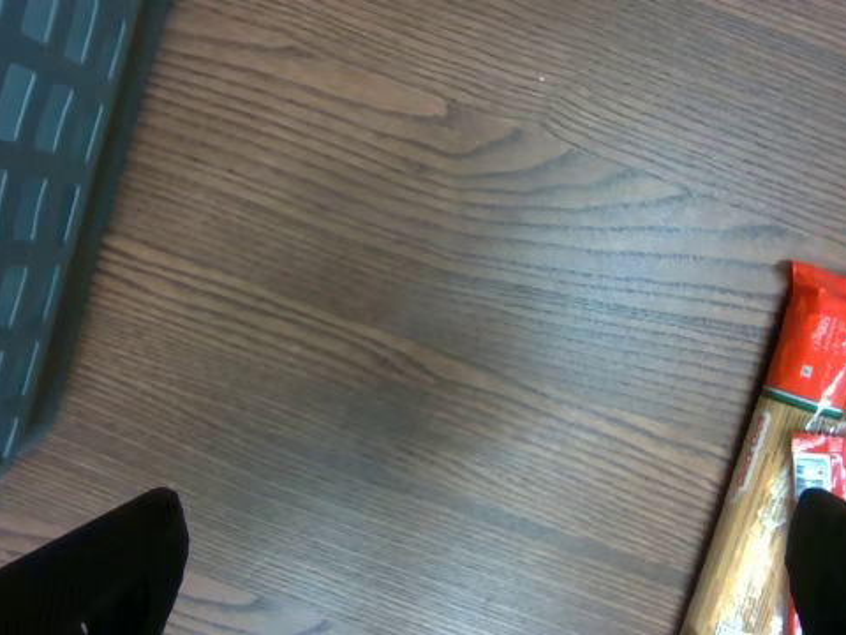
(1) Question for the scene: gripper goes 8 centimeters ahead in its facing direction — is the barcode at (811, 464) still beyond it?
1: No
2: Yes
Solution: 2: Yes
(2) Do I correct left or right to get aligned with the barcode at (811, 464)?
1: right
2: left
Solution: 1: right
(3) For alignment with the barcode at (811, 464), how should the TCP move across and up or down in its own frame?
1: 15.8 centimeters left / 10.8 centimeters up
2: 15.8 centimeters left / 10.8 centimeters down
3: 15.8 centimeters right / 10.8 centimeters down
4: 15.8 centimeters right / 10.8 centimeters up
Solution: 3: 15.8 centimeters right / 10.8 centimeters down
